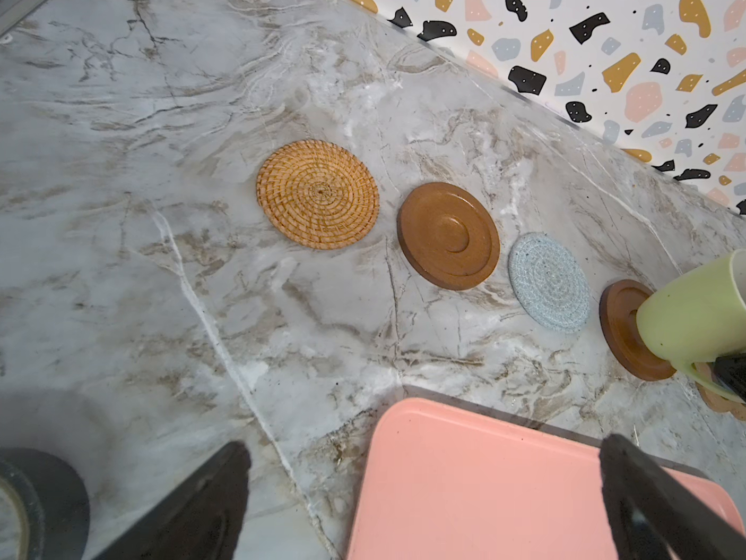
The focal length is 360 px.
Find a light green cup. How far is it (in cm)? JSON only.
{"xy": [727, 308], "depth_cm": 29.1}
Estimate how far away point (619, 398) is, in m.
0.368
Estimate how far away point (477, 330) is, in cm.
33.4
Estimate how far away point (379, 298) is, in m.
0.309
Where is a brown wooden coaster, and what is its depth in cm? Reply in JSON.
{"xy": [317, 191], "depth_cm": 32.1}
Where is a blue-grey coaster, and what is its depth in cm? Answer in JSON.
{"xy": [547, 275], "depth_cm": 38.9}
